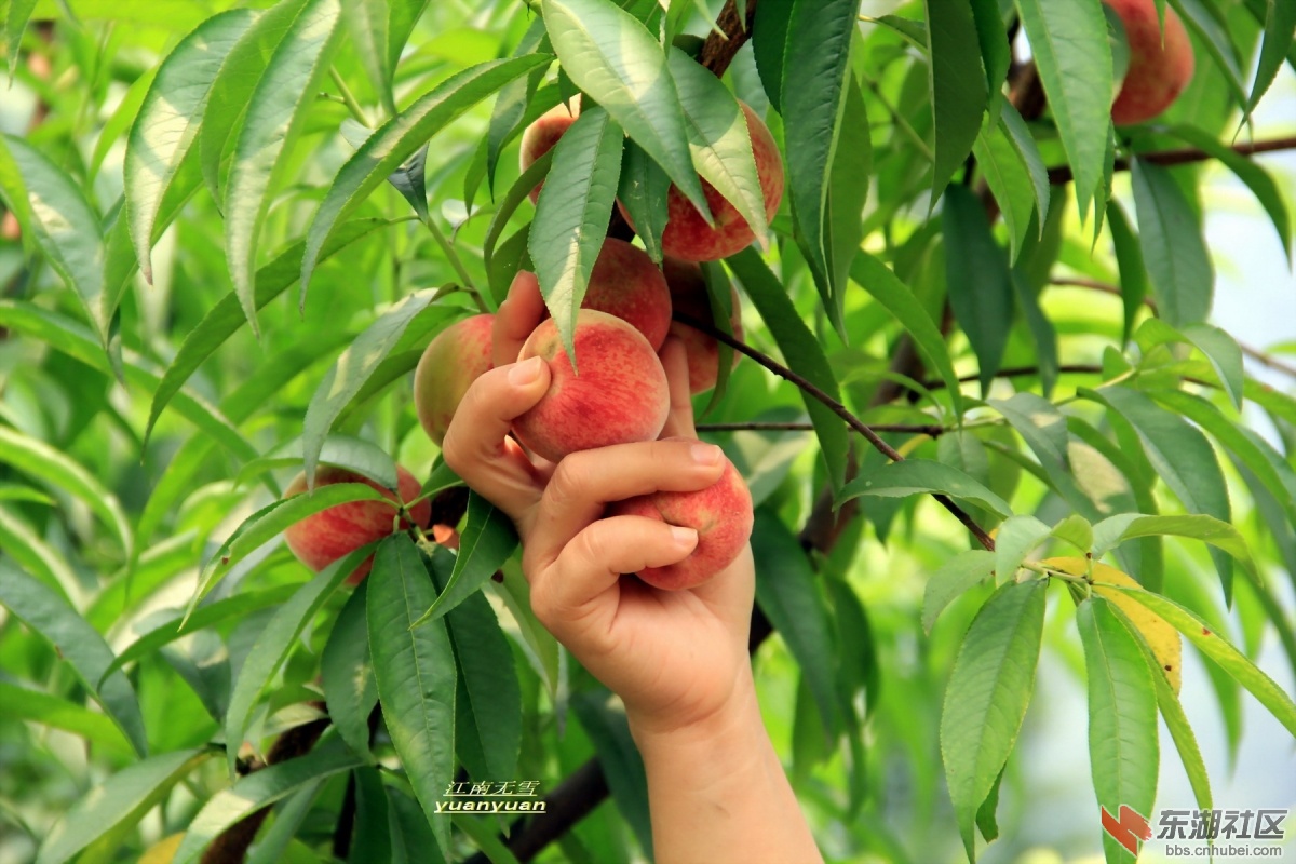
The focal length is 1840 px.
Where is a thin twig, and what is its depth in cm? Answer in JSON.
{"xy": [837, 413], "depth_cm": 67.0}
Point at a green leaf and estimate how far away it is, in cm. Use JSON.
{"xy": [414, 674], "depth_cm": 63.2}
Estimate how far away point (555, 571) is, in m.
0.651
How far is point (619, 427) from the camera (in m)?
0.636
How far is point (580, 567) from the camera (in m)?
0.642
